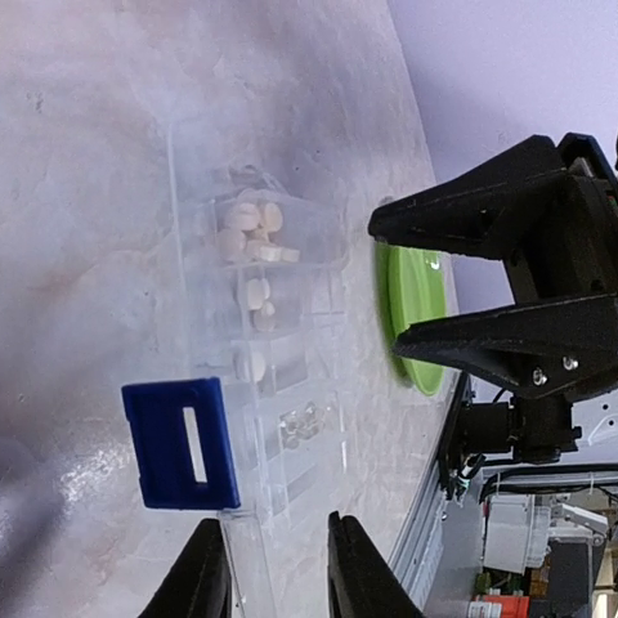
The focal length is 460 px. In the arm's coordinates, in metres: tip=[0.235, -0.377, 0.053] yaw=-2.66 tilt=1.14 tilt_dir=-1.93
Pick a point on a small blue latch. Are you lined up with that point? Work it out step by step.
Small blue latch: pixel (156, 404)
Going straight down, the gripper lands at: (141, 507)
Offset right in the picture ~ -0.029 m (as if seen from straight overhead; perspective puts the point's pixel right of the landing spot)
Offset up in the picture ~ 0.031 m
Picture right, in the arm's axes = (cos(yaw), sin(yaw)) = (cos(-2.66), sin(-2.66)) = (-0.886, -0.463)
Picture up, in the arm's axes = (-sin(yaw), cos(yaw)) = (0.463, -0.886)
Move = offset right * picture right + offset up * picture up = -0.029 * (-0.886, -0.463) + 0.031 * (0.463, -0.886) = (0.040, -0.014) m
New position = tip + move = (0.235, -0.377) + (0.040, -0.014) = (0.275, -0.391) m
Length of the move = sqrt(0.040**2 + (-0.014)**2) = 0.042 m
Lined up (within 0.02 m)? 0.042 >= 0.02, so no
